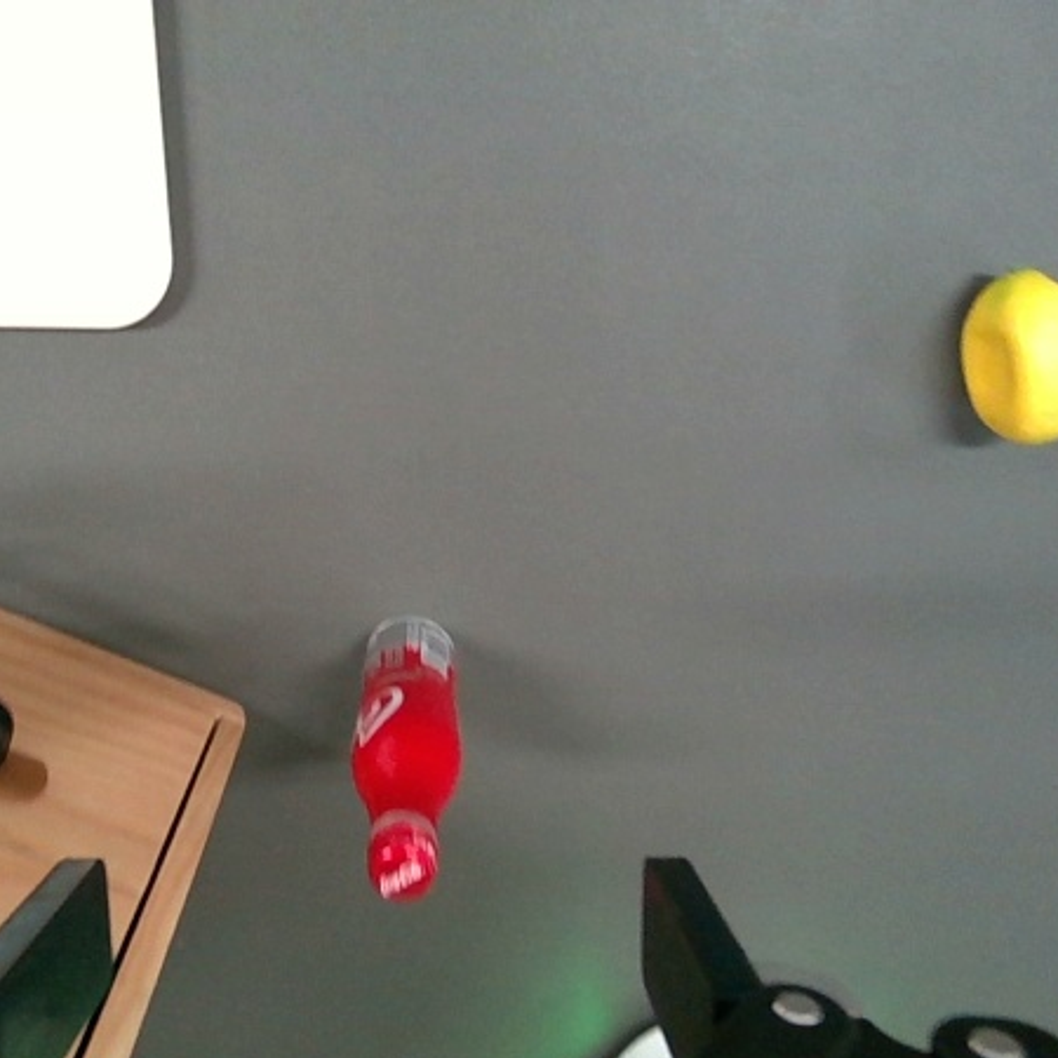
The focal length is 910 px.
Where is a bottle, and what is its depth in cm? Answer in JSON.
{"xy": [407, 753], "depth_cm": 40.7}
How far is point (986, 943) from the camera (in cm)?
62.1
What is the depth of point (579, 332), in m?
0.457
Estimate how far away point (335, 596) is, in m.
0.510
